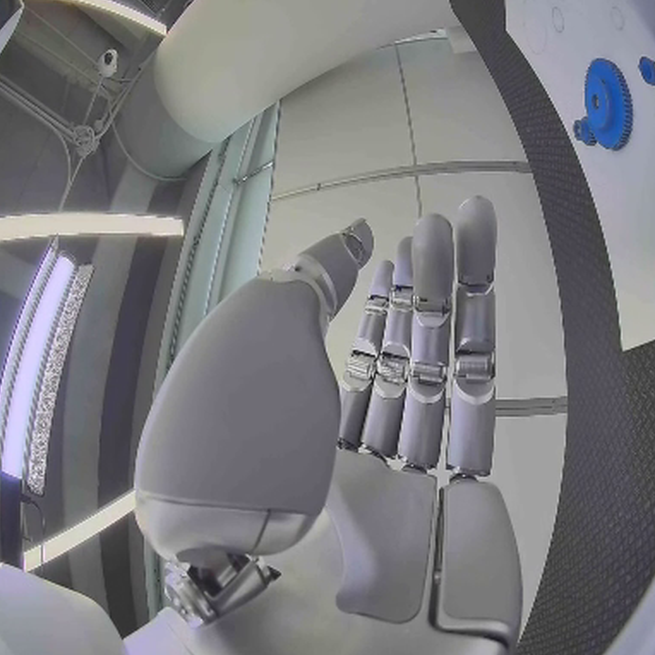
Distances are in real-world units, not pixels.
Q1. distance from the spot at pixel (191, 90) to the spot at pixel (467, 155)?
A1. ~1585mm

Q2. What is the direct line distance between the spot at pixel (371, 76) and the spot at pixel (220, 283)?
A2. ~1765mm

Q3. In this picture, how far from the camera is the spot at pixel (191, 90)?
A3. ~941mm

